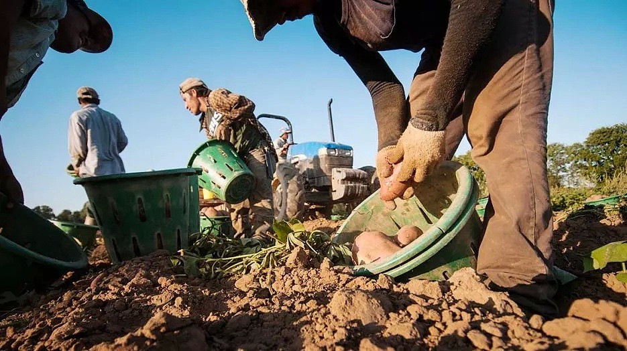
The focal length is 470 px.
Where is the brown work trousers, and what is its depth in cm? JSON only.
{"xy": [256, 203], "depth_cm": 353.3}
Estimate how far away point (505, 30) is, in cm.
140.6
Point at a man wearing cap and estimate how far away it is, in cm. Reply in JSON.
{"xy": [247, 145], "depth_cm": 353.6}
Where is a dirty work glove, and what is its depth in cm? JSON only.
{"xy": [415, 153], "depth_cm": 142.9}
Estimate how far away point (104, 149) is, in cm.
350.8
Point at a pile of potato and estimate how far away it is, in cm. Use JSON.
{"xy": [381, 244], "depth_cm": 157.1}
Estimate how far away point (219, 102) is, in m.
3.42
